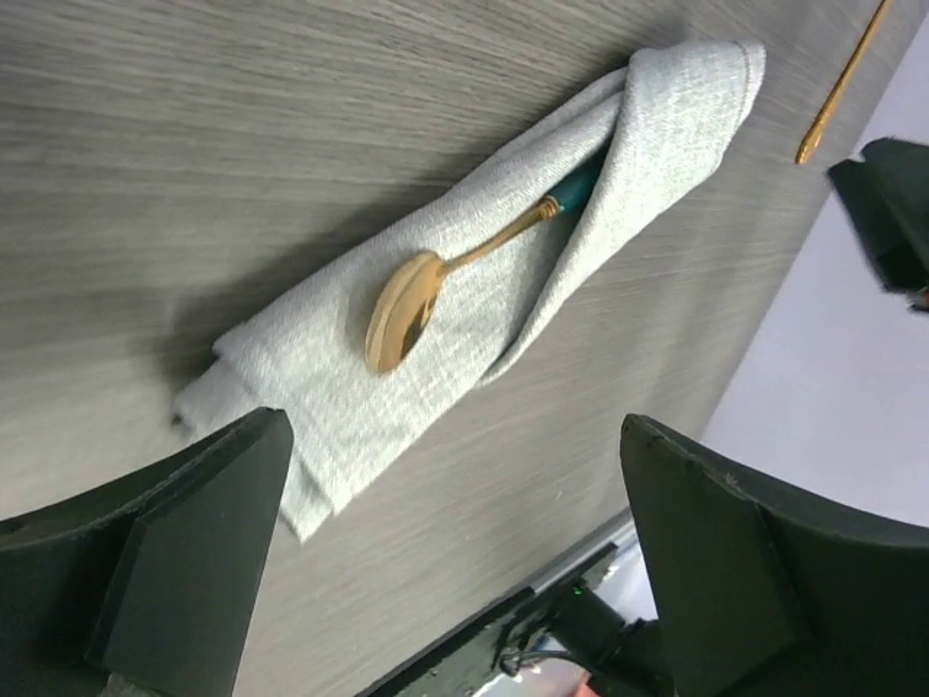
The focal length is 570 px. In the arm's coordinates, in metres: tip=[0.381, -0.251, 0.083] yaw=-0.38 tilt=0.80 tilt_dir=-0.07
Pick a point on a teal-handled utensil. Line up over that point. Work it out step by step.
Teal-handled utensil: at (404, 305)
Spot straight below the gripper: (351, 347)
Gap right in the image ≈ 0.020 m
Gap up in the image ≈ 0.008 m
Image right, in the arm's axes = (cos(yaw), sin(yaw)) = (cos(-0.38), sin(-0.38)) = (0.929, -0.371)
Image up, in the arm's axes = (-sin(yaw), cos(yaw)) = (0.371, 0.929)
Move = gap right × image right + gap up × image up = 0.020 × (0.929, -0.371) + 0.008 × (0.371, 0.929) = (0.022, 0.000) m
Target = tip + move = (0.381, -0.251) + (0.022, 0.000) = (0.403, -0.251) m
Length of the move = √(0.022² + 0.000²) = 0.022 m
Lined up before the move (within 0.02 m)? 0.022 ≥ 0.02, so no
